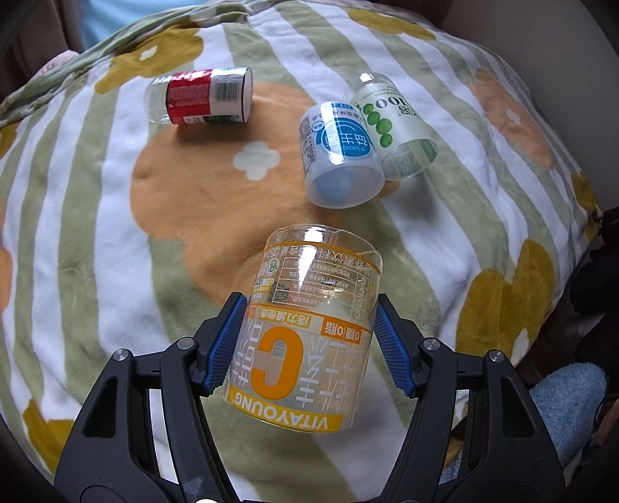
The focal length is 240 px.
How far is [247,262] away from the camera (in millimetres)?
181

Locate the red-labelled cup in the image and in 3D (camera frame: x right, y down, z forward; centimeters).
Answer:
(201, 97), at (-11.1, -14.5, 19.8)

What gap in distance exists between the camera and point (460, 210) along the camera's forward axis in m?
0.213

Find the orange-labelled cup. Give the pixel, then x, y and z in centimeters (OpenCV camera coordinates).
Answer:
(306, 329), at (-0.1, 3.1, 7.6)

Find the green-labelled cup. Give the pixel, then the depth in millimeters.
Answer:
(391,120), 180 millimeters

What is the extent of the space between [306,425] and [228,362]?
3.9 cm

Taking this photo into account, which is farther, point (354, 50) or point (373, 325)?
point (354, 50)

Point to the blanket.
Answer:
[97,217]

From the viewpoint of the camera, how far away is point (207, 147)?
225 millimetres

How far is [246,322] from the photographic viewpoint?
8.9 centimetres

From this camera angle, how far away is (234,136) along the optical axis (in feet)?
0.767

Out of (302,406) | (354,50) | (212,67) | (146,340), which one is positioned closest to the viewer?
(302,406)

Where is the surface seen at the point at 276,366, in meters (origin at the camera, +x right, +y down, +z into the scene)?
(-0.011, 0.044, 0.072)

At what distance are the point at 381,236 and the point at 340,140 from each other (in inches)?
3.45

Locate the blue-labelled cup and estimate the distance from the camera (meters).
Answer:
[339,155], 0.154 meters

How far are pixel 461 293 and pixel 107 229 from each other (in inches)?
13.61

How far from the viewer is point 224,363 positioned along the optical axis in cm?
7.7

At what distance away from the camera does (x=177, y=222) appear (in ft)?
0.618

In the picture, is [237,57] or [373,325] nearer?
[373,325]

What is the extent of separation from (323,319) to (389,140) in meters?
0.161

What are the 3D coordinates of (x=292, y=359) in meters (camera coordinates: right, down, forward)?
(-0.005, 0.041, 0.072)

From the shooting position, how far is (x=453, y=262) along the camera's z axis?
0.189m
